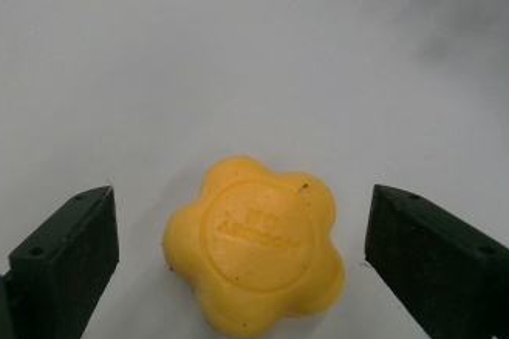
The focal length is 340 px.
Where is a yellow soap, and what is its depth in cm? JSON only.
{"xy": [254, 246], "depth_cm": 11.3}
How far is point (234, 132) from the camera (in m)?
0.168
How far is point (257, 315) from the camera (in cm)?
10.6
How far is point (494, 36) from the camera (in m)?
0.192
